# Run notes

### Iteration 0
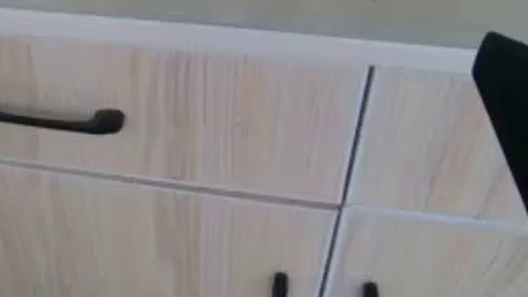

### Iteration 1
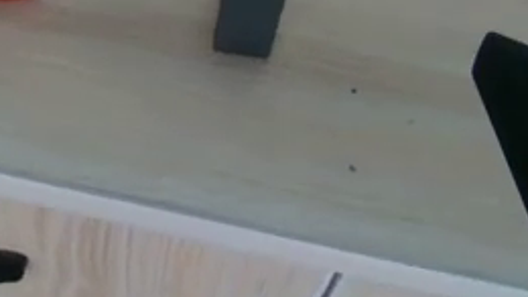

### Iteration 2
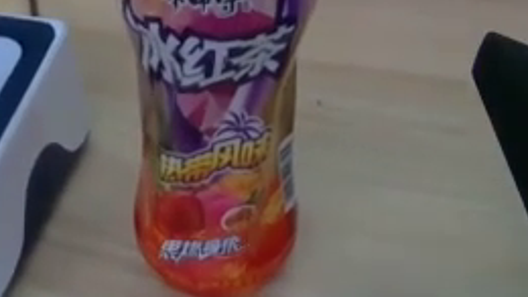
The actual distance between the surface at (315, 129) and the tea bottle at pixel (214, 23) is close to 0.170 meters.
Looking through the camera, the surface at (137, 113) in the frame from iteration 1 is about 0.349 meters away.
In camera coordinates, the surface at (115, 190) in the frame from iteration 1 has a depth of 0.321 meters.
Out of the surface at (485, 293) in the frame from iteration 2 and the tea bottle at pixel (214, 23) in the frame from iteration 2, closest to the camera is the tea bottle at pixel (214, 23) in the frame from iteration 2.
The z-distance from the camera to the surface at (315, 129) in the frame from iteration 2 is 0.332 meters.
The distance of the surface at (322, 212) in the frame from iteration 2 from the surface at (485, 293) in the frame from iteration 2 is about 0.069 meters.
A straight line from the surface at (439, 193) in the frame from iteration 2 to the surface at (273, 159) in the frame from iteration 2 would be 0.110 meters long.
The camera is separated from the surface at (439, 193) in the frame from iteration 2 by 0.305 meters.
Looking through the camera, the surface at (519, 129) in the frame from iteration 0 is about 0.120 meters away.
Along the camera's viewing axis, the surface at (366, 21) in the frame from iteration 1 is 0.417 meters out.
